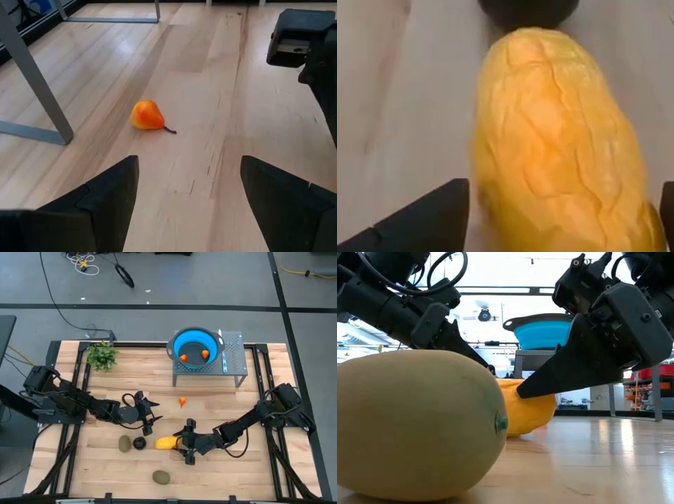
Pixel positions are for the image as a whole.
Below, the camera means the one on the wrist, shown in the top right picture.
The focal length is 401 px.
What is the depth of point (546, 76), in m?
0.115
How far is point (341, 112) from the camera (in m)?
0.181
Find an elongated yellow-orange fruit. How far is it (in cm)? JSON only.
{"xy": [563, 186], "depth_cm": 9.6}
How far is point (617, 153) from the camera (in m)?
0.105
